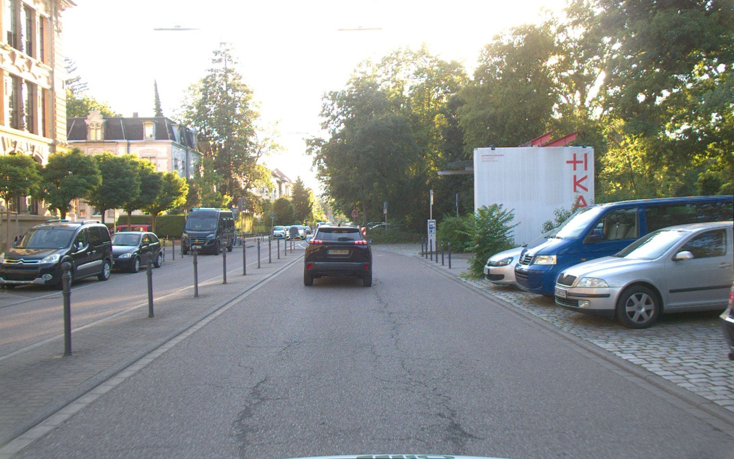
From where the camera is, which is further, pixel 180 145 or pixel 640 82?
pixel 180 145

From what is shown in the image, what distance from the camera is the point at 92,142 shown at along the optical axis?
6739cm

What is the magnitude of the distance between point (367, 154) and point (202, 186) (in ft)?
99.5

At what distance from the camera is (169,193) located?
4772 centimetres

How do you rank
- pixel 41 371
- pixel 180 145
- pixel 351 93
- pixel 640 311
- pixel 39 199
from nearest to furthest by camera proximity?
pixel 41 371, pixel 640 311, pixel 39 199, pixel 351 93, pixel 180 145

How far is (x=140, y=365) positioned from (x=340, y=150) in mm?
43497

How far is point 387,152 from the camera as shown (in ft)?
163

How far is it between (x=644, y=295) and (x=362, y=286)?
7.78 m

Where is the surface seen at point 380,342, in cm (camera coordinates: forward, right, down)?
(824, 11, 149)

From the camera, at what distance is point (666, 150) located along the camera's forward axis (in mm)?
29065

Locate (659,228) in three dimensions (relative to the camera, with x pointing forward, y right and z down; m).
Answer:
(10.56, 4.90, 0.04)

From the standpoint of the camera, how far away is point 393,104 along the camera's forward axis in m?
58.8

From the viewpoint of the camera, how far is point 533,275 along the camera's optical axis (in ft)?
39.3

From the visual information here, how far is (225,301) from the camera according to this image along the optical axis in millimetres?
12172

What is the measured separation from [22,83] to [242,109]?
42176 millimetres

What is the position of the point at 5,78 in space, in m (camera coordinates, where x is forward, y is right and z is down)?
(35.95, -21.41, -8.14)

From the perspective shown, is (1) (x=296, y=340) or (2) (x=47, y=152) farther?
(2) (x=47, y=152)

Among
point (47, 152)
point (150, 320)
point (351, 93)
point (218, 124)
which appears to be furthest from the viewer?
point (218, 124)

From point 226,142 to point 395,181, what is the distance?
33.7 meters

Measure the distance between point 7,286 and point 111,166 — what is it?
22598 mm

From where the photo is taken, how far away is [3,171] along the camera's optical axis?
27.2m

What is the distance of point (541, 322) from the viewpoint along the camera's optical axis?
33.0 ft

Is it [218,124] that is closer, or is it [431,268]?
[431,268]
